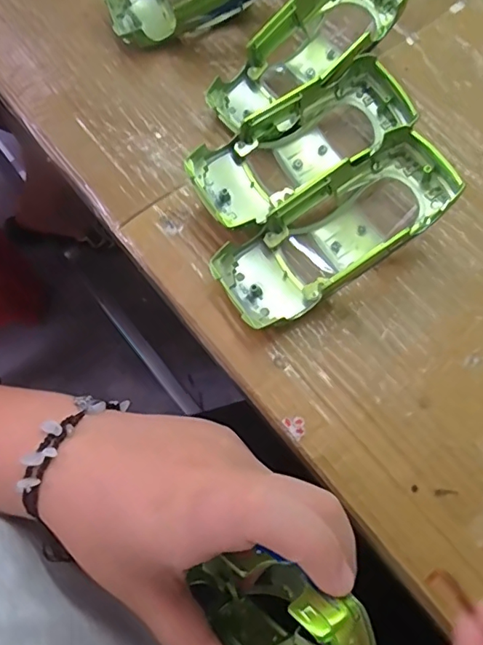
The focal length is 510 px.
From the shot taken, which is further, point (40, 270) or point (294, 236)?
point (40, 270)

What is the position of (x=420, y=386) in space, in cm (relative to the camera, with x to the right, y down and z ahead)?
(9.2, 3.3, 26.2)

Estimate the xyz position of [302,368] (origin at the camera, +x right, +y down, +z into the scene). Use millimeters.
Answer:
(32, 24, 266)

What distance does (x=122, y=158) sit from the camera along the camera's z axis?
0.310 m

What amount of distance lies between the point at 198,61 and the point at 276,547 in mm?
310

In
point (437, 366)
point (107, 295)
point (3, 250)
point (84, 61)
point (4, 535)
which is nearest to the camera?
point (4, 535)

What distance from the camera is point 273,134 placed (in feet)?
1.003

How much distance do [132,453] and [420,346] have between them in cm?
15.7

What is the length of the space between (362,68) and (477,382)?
0.190 metres

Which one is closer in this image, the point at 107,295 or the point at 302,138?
the point at 302,138

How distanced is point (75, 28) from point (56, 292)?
73.7cm

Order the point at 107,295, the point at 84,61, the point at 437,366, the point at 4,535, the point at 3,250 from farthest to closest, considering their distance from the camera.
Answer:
the point at 107,295, the point at 3,250, the point at 84,61, the point at 437,366, the point at 4,535

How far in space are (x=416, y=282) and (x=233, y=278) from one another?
10.3cm

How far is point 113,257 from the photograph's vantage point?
1029 millimetres

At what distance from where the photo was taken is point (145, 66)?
34.1cm

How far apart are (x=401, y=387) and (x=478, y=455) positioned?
0.161 ft

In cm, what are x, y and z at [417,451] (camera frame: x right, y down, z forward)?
(8.6, 6.4, 25.1)

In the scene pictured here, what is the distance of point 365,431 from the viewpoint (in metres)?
0.254

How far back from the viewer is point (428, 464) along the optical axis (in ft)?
0.817

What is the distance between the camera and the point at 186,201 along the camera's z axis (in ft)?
0.987

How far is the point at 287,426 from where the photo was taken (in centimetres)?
25.7

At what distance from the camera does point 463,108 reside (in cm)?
33.2

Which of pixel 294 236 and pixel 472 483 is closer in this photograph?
pixel 472 483
